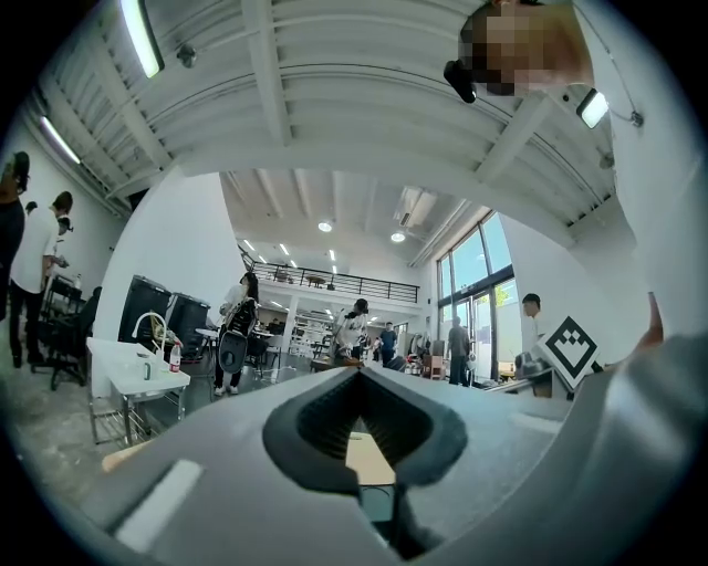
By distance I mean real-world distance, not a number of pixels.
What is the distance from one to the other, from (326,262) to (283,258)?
2.011m

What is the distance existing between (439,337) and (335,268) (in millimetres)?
4795

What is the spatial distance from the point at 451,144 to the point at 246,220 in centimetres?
858.2

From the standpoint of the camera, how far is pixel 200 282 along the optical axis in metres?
2.501

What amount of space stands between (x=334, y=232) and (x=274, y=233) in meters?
2.687

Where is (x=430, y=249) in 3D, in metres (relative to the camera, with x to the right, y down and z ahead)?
(2.835, -1.318, 5.891)

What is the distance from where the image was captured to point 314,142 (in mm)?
1216

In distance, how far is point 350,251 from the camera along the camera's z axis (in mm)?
6796

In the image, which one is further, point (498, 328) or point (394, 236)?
point (394, 236)

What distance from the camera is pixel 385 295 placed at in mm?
6407

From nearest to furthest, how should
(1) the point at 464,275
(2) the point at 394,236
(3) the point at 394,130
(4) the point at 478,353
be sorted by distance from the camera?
(3) the point at 394,130 < (4) the point at 478,353 < (1) the point at 464,275 < (2) the point at 394,236

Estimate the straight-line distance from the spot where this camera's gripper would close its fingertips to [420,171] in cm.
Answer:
162.9

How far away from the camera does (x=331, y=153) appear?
121.1cm

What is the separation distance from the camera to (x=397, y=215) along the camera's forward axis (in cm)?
544.5

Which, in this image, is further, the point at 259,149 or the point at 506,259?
the point at 506,259

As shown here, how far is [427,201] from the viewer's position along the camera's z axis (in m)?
4.669

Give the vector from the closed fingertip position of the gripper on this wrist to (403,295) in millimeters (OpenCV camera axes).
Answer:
(1872, 399, 6296)

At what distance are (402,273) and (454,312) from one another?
2.603 m

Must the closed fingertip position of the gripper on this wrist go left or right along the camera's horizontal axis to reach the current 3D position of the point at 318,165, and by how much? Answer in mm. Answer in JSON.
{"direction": "left", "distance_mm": 337}

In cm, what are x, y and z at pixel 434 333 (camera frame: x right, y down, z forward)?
(275.9, 172.4, 541.0)

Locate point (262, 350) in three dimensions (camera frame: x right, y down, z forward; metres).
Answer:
(-1.636, 1.183, 2.616)

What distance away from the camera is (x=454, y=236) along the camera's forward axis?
15.505ft

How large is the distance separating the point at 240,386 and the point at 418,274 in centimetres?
670.0

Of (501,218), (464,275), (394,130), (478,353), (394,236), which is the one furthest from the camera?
(394,236)

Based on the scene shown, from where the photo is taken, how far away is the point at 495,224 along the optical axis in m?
3.437

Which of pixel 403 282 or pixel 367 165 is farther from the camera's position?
pixel 403 282

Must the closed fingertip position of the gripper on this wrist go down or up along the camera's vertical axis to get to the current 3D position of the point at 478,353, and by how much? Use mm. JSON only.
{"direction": "down", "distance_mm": 1685}
